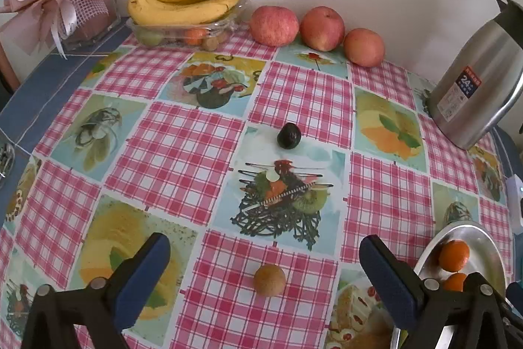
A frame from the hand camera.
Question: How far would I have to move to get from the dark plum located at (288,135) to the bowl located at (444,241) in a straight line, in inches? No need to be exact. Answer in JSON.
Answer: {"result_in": 8}

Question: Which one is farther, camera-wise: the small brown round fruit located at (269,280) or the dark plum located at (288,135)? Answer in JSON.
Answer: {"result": "dark plum"}

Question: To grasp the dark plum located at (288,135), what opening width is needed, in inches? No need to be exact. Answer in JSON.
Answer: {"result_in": 1}

